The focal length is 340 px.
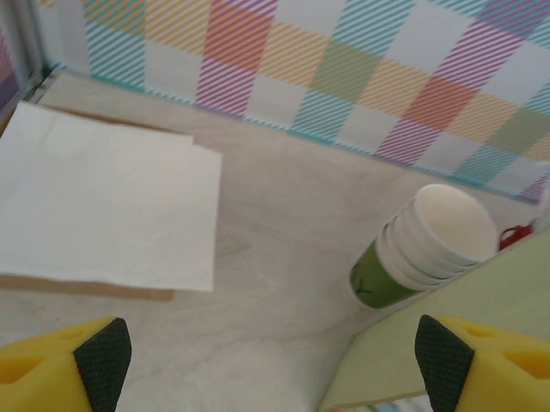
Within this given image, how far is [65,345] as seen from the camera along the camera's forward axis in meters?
0.072

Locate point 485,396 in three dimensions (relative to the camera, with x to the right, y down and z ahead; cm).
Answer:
(4.2, 3.7, 6.5)

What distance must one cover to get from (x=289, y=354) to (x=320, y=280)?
0.348ft

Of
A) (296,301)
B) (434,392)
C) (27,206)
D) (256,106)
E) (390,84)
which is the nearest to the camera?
(434,392)

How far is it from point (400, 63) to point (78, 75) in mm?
520

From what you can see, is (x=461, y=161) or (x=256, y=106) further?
(x=461, y=161)

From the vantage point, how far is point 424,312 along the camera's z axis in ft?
0.926

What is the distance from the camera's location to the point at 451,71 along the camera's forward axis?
1.704ft

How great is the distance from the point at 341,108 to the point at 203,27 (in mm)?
257

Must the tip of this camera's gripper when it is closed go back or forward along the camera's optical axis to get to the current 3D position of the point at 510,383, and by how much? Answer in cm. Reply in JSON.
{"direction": "back", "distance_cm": 3.4}

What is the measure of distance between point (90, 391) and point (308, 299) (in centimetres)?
36.2

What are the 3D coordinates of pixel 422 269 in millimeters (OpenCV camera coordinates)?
(149, 61, 328)

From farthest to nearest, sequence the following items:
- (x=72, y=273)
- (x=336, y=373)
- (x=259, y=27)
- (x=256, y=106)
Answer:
1. (x=256, y=106)
2. (x=259, y=27)
3. (x=336, y=373)
4. (x=72, y=273)

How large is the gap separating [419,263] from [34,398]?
326 millimetres

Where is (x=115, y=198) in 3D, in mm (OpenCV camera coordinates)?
(-161, -9, 351)

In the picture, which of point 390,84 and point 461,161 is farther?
point 461,161

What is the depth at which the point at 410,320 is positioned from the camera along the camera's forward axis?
11.64 inches

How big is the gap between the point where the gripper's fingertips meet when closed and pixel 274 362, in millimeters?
300

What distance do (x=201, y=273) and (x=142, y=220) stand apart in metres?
0.084

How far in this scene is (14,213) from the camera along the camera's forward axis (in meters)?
0.310

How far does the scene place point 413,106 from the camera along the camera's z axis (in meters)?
0.571

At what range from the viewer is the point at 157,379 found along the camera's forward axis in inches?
12.61

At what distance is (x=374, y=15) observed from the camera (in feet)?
1.514

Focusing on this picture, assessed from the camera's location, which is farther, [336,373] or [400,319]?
[336,373]

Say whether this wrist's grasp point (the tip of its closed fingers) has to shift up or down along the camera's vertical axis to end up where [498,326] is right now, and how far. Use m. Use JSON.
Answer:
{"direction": "down", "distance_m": 0.032}

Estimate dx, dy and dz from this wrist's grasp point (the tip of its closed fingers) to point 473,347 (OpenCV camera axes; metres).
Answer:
(0.042, -0.006, -0.023)

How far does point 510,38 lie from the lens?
0.476m
